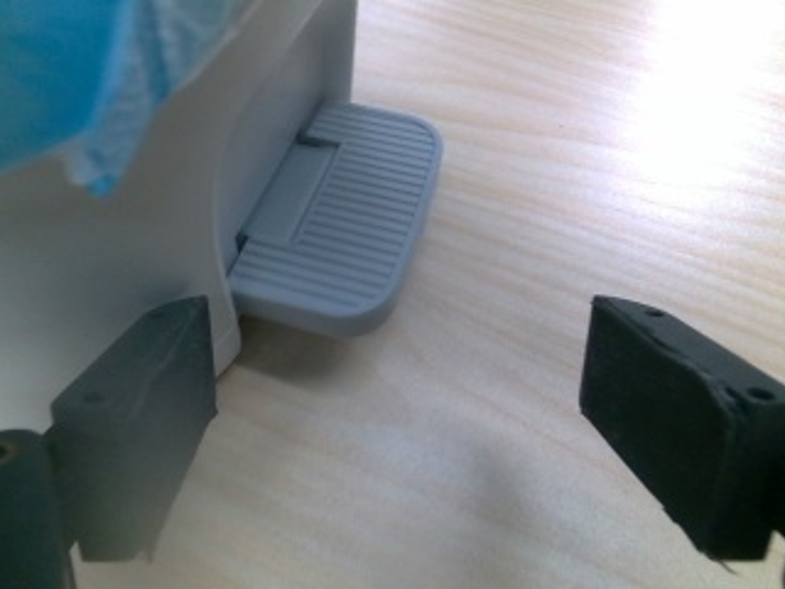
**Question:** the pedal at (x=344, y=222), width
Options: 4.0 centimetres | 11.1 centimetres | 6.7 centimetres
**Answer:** 4.0 centimetres

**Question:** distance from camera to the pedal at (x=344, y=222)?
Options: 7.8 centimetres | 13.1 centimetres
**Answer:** 13.1 centimetres

